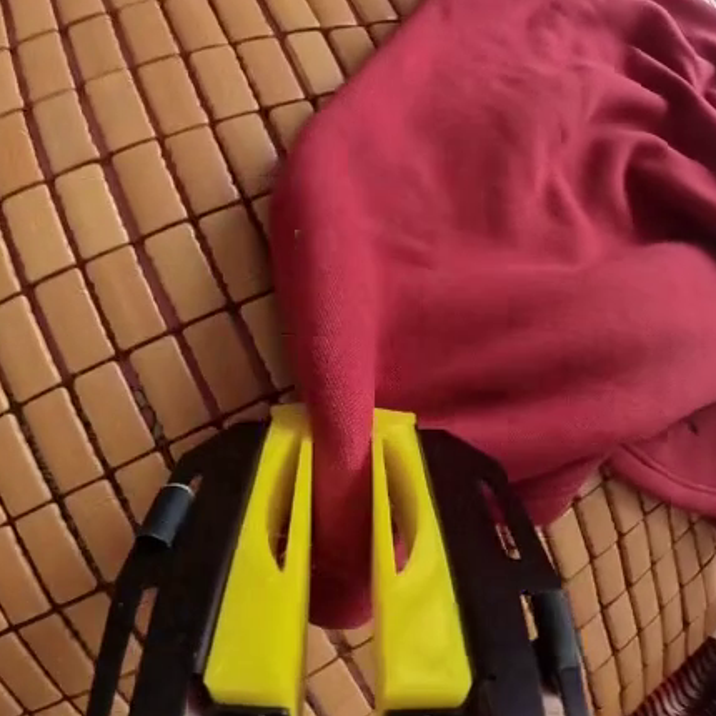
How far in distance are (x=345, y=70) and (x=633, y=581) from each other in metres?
0.35

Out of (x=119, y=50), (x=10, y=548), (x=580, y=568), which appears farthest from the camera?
(x=580, y=568)

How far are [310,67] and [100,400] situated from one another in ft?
0.64

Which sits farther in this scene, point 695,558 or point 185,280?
point 695,558

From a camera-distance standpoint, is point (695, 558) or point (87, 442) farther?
point (695, 558)

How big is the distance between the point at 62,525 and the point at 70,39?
0.24 metres

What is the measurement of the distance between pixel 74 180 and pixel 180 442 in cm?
13.0

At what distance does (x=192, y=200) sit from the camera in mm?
201

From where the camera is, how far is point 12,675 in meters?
0.15

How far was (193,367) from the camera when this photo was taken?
0.20 metres

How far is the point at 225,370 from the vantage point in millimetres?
198

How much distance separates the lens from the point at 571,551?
241 millimetres

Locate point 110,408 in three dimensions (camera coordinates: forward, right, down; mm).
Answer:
(183, -105, 20)

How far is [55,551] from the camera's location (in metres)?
0.17

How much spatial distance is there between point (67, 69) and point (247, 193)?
121 millimetres

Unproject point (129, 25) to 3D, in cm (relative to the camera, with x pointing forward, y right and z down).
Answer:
(19.8, -11.9, -17.8)

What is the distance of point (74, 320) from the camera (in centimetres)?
18.2

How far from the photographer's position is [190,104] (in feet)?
0.67

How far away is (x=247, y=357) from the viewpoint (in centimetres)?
20.0

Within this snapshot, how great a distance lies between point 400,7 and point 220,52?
0.379ft

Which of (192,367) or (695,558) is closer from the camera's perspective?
(192,367)

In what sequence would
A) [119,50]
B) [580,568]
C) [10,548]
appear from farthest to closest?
[580,568], [119,50], [10,548]

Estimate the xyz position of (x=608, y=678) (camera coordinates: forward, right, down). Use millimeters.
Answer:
(246, 174, 214)
